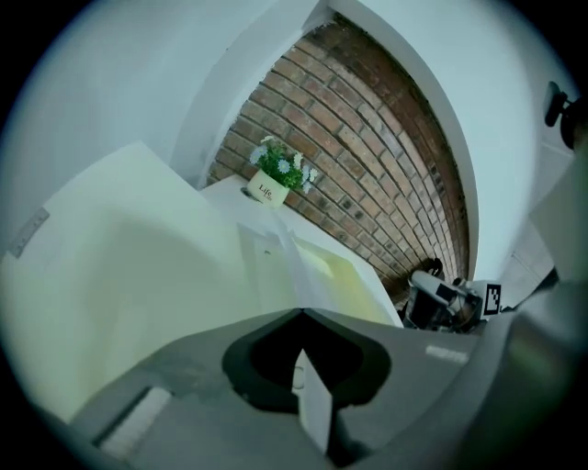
- Does the spot at (293, 269) fall at a range of less than 5 inches from the camera?
- No
- Estimate the camera's range to the spot at (395, 235). Measure in inches. Use a full sentence.
- The picture puts the spot at (395, 235) at a depth of 24.8 inches.
- Could you figure out which of the spot at (373, 158) and the spot at (310, 262) is farther away? Use a full sentence.
- For the spot at (373, 158) versus the spot at (310, 262), the deeper object is the spot at (373, 158).
- How far does the camera sit from the spot at (284, 127) in inches? Use a full sentence.
- The range from the camera to the spot at (284, 127) is 14.6 inches.
- Please determine whether the spot at (182, 332) is closer to the camera than the spot at (278, 287).
- Yes
